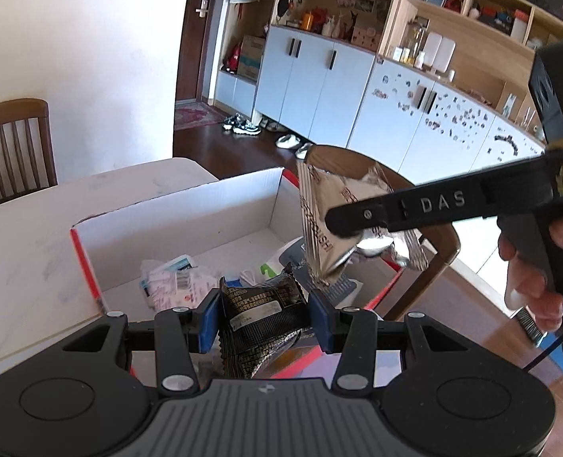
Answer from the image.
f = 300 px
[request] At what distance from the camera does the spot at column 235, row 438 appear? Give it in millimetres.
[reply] 44
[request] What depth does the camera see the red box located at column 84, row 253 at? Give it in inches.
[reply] 8.6
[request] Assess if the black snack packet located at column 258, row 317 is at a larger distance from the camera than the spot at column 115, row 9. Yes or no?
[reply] No.
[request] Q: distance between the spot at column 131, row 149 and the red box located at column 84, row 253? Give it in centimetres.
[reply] 108.1
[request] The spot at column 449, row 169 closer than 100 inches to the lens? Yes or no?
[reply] Yes.
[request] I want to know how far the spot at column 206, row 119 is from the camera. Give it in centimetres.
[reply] 255.9
